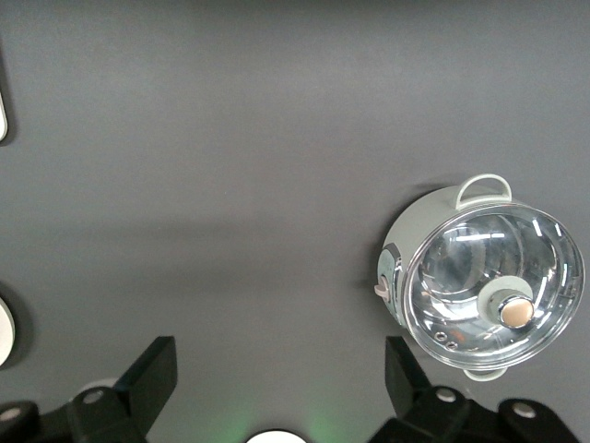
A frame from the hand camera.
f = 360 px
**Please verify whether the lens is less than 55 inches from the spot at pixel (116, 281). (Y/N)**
Y

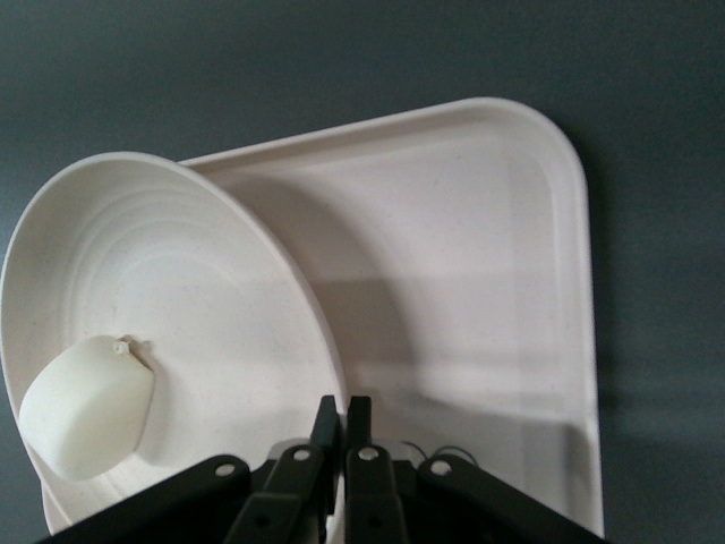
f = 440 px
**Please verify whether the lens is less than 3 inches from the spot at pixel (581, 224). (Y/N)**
N

